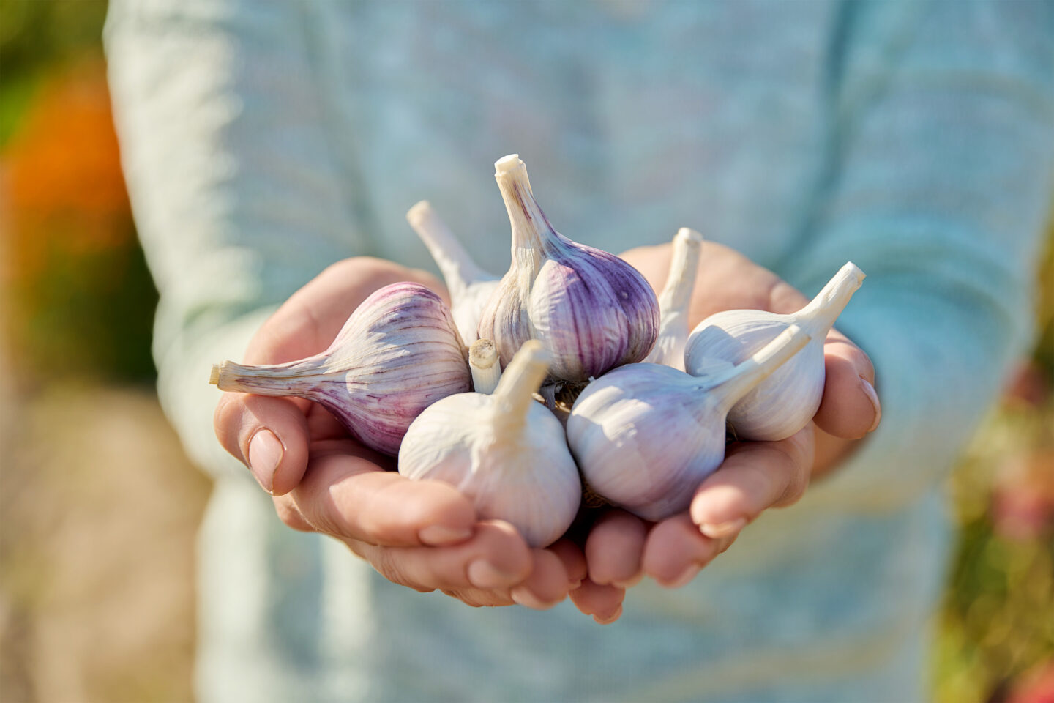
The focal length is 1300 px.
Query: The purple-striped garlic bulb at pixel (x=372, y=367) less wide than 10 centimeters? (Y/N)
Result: Y
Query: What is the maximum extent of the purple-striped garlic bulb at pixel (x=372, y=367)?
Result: About 7.4 centimeters
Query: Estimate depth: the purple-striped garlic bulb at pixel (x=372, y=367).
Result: About 37.5 centimeters
